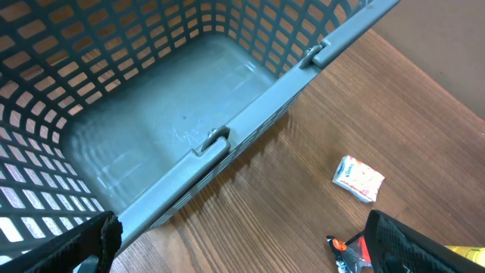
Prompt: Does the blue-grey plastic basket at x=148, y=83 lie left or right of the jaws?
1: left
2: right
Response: 1: left

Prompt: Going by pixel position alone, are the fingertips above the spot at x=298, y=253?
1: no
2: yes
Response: 2: yes

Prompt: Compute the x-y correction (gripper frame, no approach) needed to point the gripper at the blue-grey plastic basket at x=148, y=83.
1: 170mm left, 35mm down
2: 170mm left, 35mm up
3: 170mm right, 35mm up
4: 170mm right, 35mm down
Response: 1: 170mm left, 35mm down

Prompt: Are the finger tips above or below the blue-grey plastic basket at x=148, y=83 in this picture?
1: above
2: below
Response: 2: below

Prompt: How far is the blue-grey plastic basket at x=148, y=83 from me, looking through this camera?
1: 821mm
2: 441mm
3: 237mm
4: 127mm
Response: 2: 441mm

